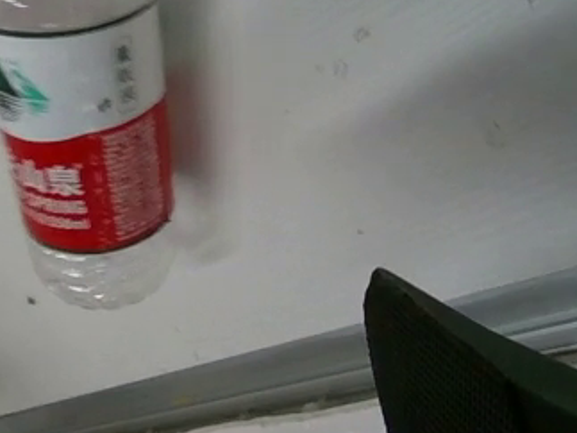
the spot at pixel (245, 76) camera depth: 25.8 cm
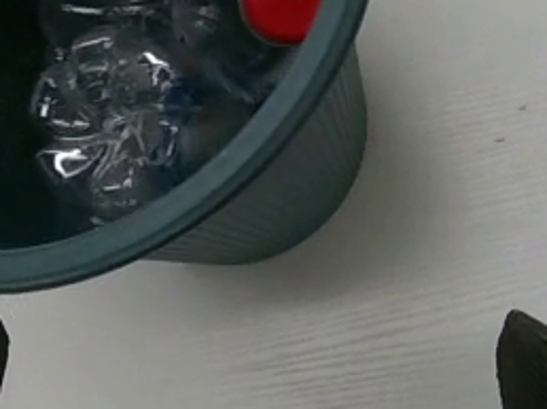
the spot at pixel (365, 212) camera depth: 47.7 cm
